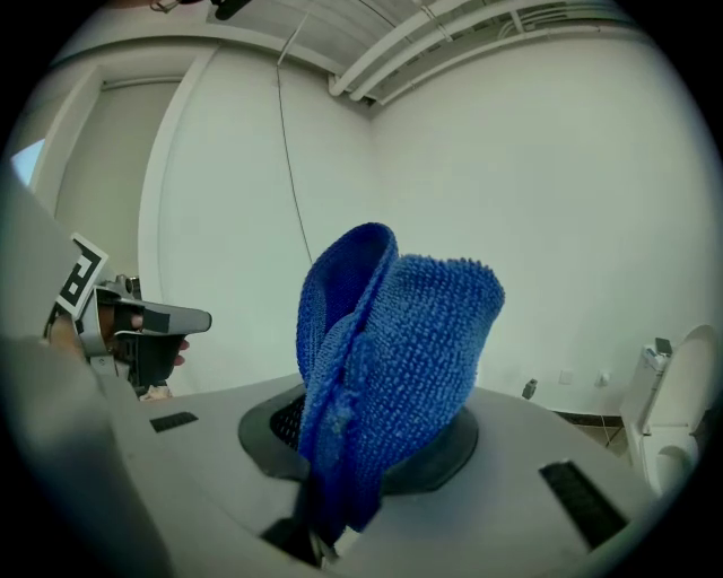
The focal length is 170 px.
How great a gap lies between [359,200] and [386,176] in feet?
1.219

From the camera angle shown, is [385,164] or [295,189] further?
[385,164]

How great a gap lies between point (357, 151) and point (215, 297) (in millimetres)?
1424

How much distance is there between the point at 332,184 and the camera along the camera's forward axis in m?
1.030

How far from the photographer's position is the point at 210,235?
0.568m

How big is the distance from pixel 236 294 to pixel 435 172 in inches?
55.22

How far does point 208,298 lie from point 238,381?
395 millimetres

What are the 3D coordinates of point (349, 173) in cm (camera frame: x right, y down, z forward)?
(-9.2, -84.4, 113.5)

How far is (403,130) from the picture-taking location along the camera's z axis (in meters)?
1.094

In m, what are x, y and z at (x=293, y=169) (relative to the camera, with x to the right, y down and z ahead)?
(-0.394, -0.669, 0.829)

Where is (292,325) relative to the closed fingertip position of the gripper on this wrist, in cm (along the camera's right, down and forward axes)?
(-35.5, 15.2, 73.0)

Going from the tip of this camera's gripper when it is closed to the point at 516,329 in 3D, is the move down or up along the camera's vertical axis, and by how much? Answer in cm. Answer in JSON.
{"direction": "down", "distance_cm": 20.0}

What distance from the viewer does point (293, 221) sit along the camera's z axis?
84.6cm

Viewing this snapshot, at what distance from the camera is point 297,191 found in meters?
0.859

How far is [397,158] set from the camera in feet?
3.920

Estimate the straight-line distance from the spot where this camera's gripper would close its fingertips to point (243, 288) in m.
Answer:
0.773

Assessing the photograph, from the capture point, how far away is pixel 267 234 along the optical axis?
0.750 metres

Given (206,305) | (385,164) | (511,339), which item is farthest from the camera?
(385,164)

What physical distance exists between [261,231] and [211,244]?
0.235m

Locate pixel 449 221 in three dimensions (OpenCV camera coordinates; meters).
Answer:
(0.579, -0.429, 1.023)

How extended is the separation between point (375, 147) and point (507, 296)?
5.247 ft

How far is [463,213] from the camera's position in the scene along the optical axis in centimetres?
94.2

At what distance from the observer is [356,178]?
1182 millimetres

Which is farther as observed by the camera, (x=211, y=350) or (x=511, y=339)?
(x=511, y=339)

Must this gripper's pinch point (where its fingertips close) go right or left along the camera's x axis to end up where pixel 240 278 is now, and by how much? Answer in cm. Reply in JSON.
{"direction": "left", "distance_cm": 53.4}

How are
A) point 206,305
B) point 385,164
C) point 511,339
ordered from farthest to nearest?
point 385,164 > point 511,339 > point 206,305

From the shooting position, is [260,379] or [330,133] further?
[330,133]
